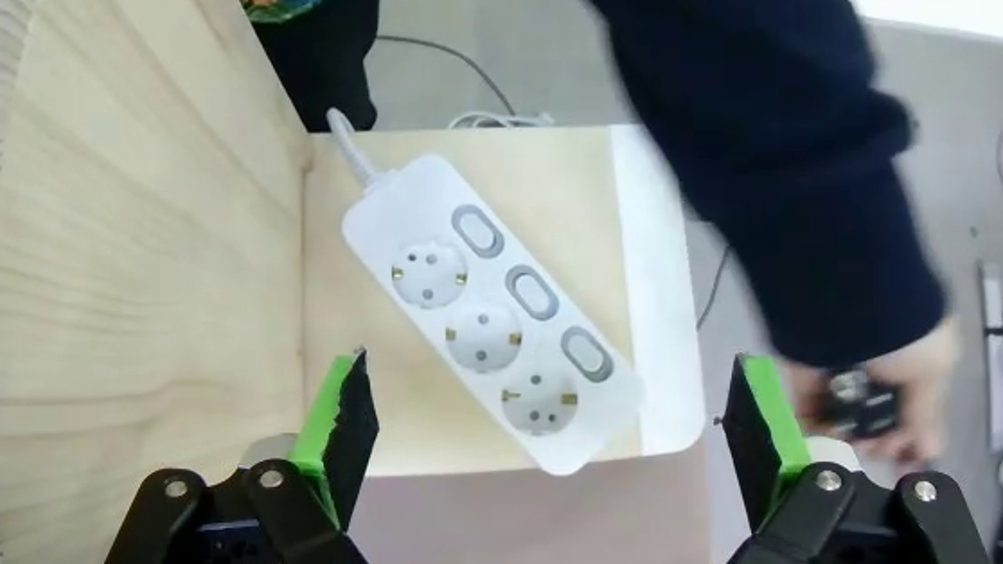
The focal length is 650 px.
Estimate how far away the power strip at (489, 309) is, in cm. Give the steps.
Actual size ≈ 17.9 cm
Edge pixels: (377, 180), (606, 443)
Size in the image = √((606 - 377)² + (443 - 180)²) = 349 px
Depth = focal length · actual size / size in the image = 650 · 17.9 / 349 = 33.3 cm
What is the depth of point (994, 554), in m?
1.25
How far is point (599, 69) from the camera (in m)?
1.48
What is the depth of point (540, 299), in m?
0.33
